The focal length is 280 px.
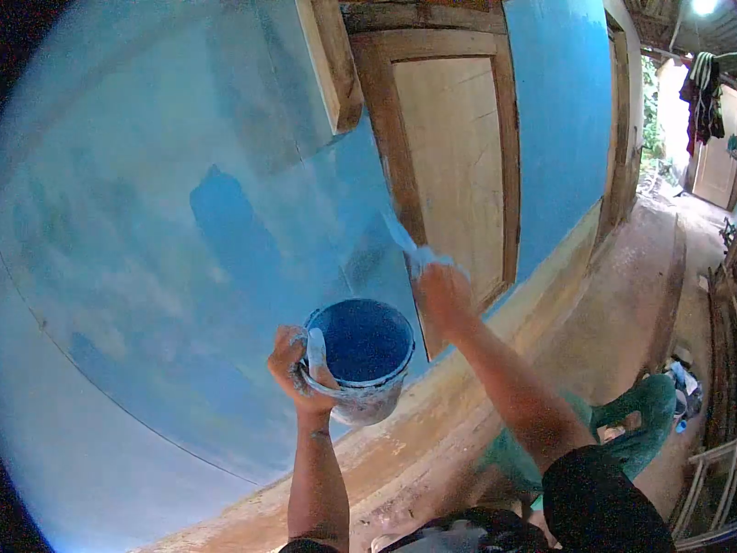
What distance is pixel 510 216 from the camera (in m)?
0.781

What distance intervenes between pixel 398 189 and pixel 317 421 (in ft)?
1.374

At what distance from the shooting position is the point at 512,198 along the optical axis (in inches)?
29.61

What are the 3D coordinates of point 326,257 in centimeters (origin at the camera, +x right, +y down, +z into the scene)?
(-7.3, -3.2, 48.7)

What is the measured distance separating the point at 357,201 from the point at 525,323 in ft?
3.710

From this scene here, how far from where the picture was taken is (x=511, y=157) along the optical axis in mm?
671

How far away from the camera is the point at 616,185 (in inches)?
63.61

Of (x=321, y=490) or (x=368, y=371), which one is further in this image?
(x=368, y=371)

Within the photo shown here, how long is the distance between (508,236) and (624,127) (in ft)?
6.511

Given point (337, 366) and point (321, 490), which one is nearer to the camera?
point (321, 490)

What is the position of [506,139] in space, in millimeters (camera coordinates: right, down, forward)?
(356, -372, 629)

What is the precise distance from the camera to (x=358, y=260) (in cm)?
52.1

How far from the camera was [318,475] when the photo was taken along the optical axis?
0.306m

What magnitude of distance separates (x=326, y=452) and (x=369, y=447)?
2.135 ft

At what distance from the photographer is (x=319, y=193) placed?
43.7 cm

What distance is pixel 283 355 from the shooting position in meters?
0.328

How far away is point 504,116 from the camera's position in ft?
1.924

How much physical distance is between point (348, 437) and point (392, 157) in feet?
2.479

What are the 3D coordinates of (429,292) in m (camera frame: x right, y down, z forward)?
(0.088, 0.023, 0.403)

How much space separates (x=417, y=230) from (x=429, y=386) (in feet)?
1.891
